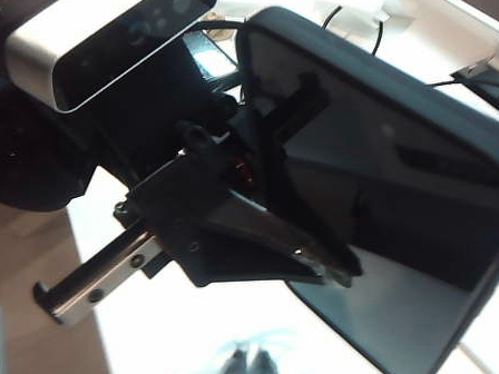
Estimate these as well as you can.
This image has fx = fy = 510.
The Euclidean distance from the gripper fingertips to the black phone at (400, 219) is 54 millimeters.
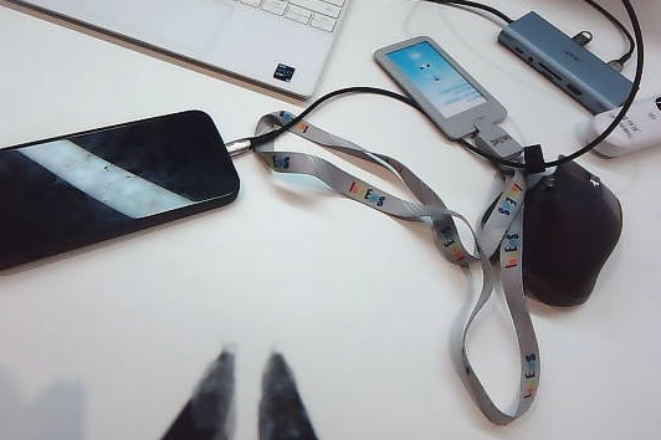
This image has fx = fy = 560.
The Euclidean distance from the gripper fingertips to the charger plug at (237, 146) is 314 millimeters.
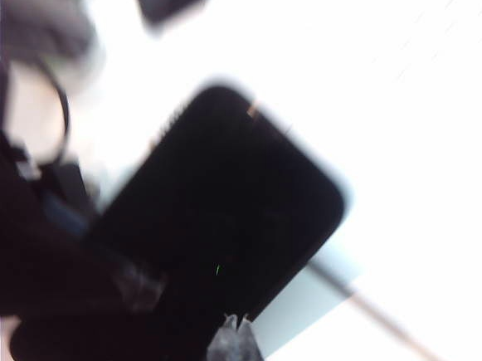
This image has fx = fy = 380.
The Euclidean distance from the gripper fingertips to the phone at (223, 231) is 121 millimeters.
